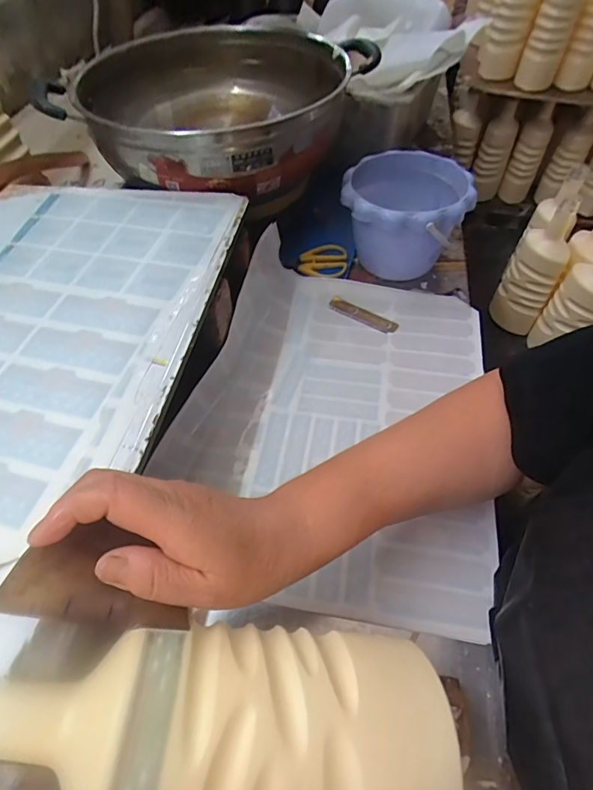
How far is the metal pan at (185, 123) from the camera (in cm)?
58.5
